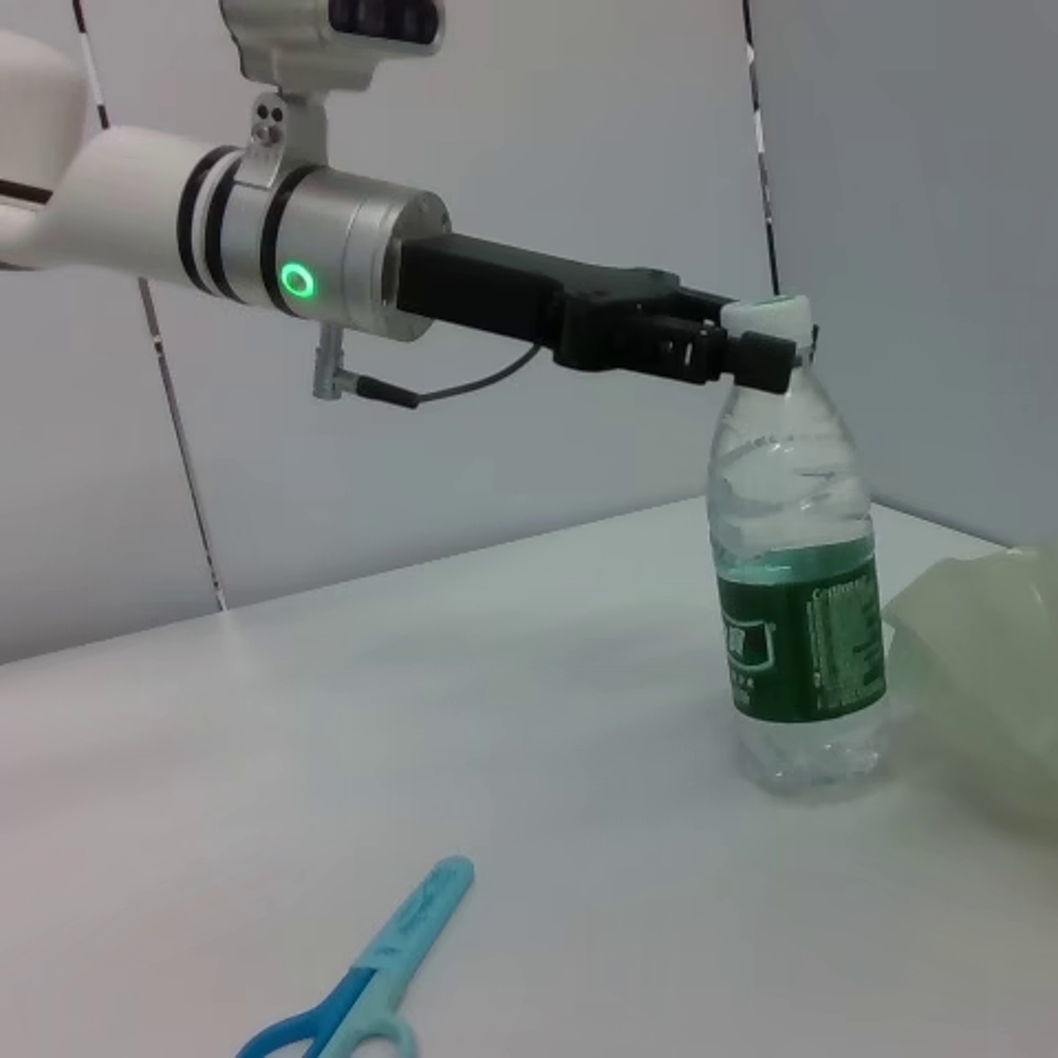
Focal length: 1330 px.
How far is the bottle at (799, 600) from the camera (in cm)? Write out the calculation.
True size ~ 17.8 cm
Edges: (766, 302), (820, 786)
Apparent size = sqrt((820 - 766)**2 + (786 - 302)**2) = 487 px
Distance from the camera = focal length * true size / apparent size = 1330 * 17.8 / 487 = 48.6 cm
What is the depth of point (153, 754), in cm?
60.7
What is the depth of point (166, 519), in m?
0.788
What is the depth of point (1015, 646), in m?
0.546
